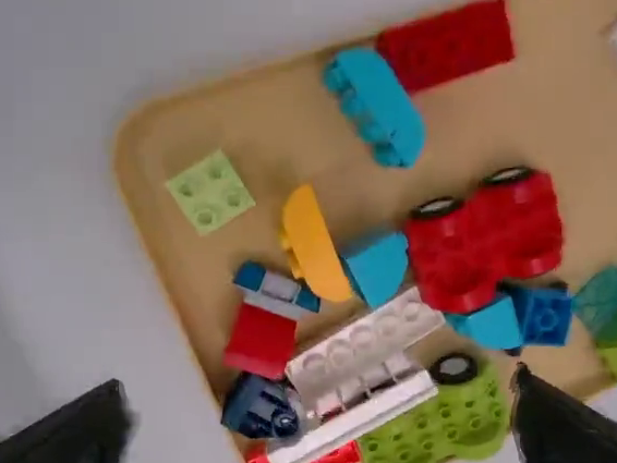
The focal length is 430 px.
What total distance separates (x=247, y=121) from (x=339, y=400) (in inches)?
6.35

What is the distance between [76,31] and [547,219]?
265 mm

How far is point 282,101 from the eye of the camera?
23.0 centimetres

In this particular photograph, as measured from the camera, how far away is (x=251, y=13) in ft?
0.73

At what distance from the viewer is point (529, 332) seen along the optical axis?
0.25 metres

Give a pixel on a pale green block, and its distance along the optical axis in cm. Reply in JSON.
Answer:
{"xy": [210, 193], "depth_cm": 21.3}

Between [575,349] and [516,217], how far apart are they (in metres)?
0.13

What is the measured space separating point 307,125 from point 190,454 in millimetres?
208

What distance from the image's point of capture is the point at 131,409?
0.24 m

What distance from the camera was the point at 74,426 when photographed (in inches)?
2.89

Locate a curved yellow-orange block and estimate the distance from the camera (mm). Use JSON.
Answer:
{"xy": [313, 243], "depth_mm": 212}

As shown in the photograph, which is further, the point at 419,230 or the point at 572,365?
the point at 572,365

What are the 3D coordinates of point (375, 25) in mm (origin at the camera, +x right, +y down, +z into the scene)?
(37, -112, 234)

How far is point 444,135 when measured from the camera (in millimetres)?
247

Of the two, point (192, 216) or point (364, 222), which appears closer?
point (192, 216)

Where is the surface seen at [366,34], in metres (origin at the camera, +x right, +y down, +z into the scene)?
(0.030, -0.102, 0.221)

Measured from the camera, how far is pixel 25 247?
223mm

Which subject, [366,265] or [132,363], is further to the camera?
[132,363]

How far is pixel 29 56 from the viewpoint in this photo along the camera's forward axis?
211 millimetres
